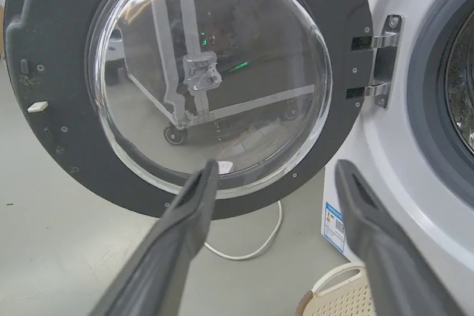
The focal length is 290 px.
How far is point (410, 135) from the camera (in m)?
0.45
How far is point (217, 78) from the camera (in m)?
0.34
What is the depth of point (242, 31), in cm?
32.3
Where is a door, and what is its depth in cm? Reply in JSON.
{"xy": [51, 58], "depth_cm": 31.4}
